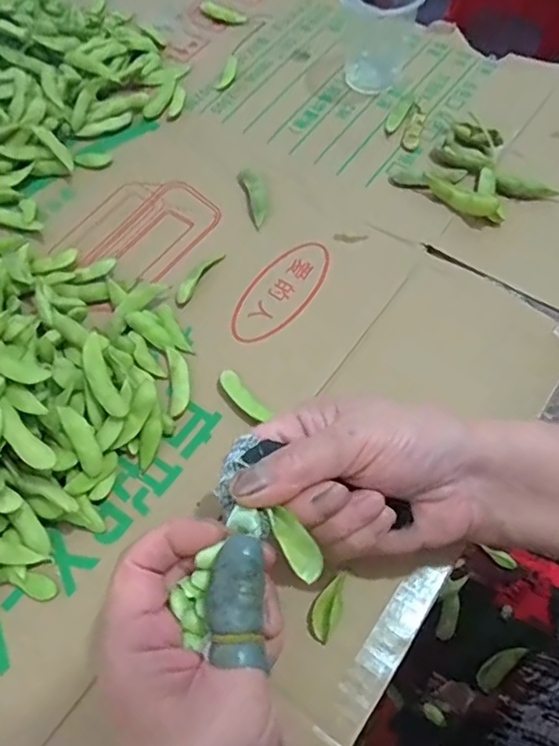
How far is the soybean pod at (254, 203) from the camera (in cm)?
42.9
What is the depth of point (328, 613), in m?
0.291
